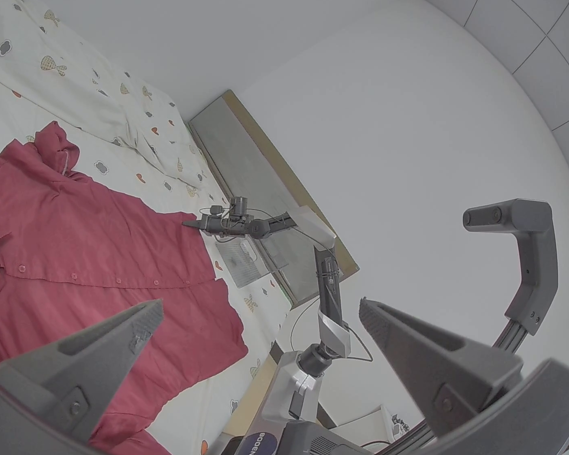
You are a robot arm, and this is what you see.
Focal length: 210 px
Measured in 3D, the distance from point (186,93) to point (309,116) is 0.85 meters.
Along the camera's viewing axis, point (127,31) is 0.52 meters out.
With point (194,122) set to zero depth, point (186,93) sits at -0.26 meters.
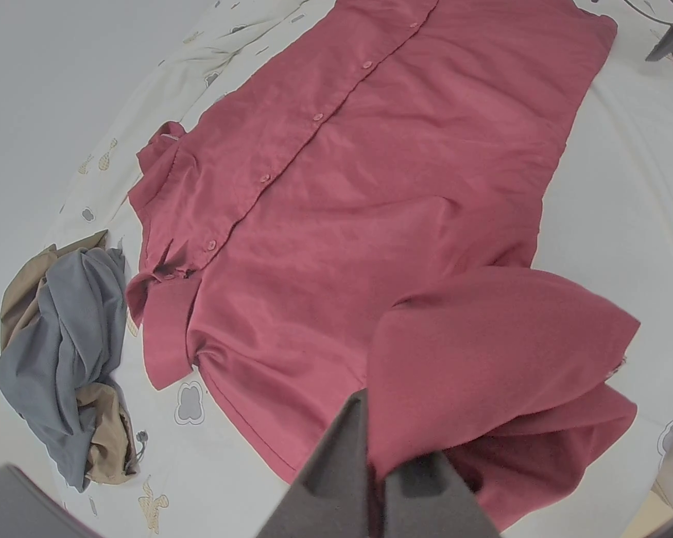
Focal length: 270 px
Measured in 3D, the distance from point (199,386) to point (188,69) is 0.66 meters.
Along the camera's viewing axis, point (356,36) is 0.31 meters out.
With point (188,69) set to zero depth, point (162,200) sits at -0.11 meters.
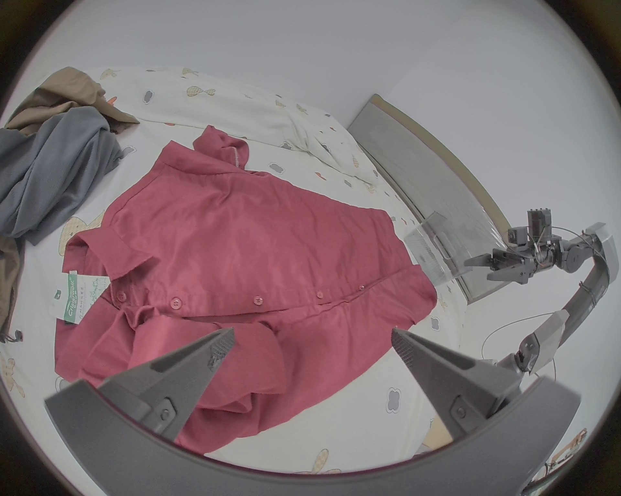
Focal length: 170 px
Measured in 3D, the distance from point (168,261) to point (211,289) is 0.06 meters.
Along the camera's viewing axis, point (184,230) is 0.18 meters out.
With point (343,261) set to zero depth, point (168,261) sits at -0.16 meters.
